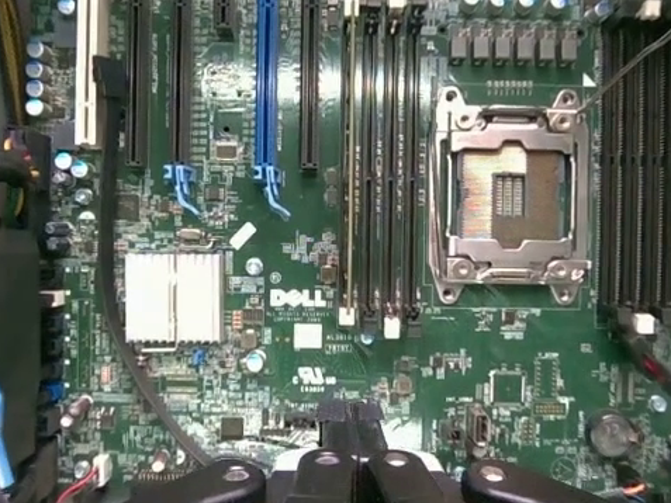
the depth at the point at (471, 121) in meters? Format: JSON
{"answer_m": 0.262}
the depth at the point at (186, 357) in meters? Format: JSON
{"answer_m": 0.264}
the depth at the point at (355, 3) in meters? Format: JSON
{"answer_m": 0.248}
